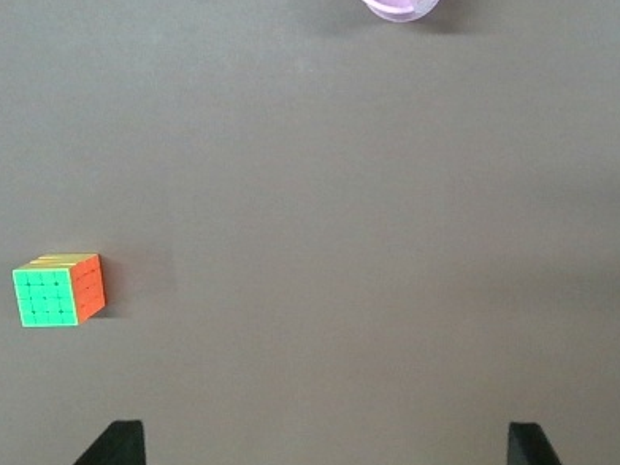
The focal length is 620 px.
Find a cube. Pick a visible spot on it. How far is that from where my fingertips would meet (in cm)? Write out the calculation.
Where the fingertips would meet: at (327, 461), depth ≈ 16.4 cm
Cube: at (61, 286), depth ≈ 60.3 cm
Ahead = object depth - fingertip depth = 60.3 - 16.4 = 43.9 cm
Right of the fingertips ≈ -29.1 cm
Down from the fingertips ≈ -0.6 cm
Total distance = √(ahead² + right² + down²) = √(43.9² + (-29.1)² + (-0.6)²) = 52.7 cm
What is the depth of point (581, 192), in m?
0.60
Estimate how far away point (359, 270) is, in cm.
63.5
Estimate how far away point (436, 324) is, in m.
0.64
